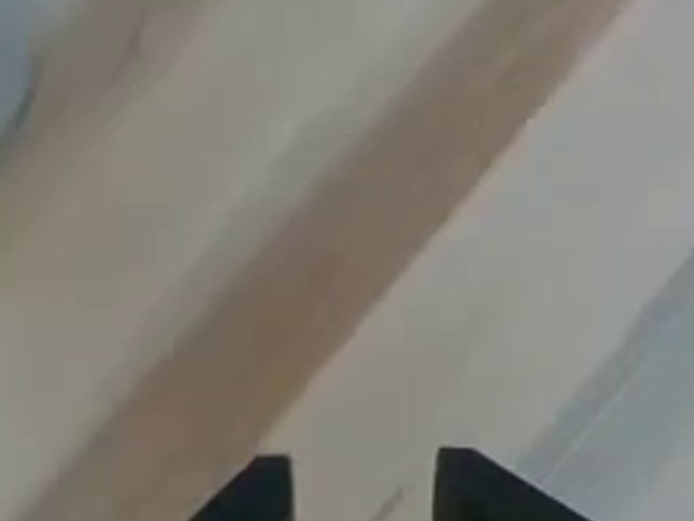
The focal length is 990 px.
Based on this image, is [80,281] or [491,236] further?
[80,281]

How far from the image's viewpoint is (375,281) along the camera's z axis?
0.210m

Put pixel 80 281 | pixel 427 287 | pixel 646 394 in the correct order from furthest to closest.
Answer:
pixel 80 281 → pixel 427 287 → pixel 646 394

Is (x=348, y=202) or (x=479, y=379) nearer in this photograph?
(x=479, y=379)

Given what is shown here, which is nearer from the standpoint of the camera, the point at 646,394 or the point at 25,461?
the point at 646,394

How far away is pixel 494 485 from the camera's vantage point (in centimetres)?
9.5

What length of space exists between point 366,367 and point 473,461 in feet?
0.329

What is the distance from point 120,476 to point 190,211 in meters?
0.064

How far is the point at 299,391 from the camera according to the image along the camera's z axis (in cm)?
20.5

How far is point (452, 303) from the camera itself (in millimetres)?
204

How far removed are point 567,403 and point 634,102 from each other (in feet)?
0.216

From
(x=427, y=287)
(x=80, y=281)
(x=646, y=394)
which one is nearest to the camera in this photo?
(x=646, y=394)

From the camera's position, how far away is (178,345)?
0.715 ft

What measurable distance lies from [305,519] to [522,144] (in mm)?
90

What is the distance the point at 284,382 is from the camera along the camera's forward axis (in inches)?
8.14

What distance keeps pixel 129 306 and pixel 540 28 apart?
0.111 metres

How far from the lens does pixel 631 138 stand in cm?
20.7

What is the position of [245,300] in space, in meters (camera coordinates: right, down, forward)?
(-0.023, 0.009, 0.218)

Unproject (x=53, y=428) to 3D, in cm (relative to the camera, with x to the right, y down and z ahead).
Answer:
(-6.7, 3.8, 21.8)

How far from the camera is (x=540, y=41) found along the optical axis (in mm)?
223

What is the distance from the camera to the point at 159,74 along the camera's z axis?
0.828 feet

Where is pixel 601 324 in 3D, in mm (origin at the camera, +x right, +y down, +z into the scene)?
(48, 13, 193)

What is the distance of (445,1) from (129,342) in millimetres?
107
